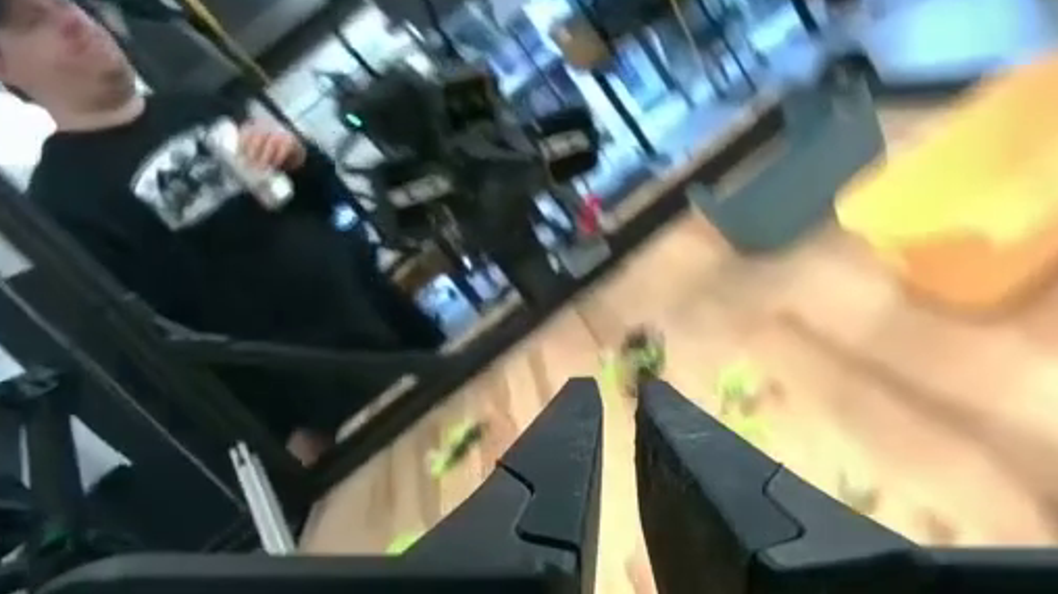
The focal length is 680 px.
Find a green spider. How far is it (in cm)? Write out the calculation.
Pixel: (465, 434)
Edge pixels: (429, 471), (478, 422)
Size in pixels = sqrt((478 - 429)^2 + (471 - 422)^2) = 69 px
Actual size ≈ 5.8 cm
Distance = focal length * actual size / size in pixels = 680 * 5.8 / 69 = 57.2 cm
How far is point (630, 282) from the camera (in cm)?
64.0
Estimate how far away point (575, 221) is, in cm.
74.0
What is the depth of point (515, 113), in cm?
53.8
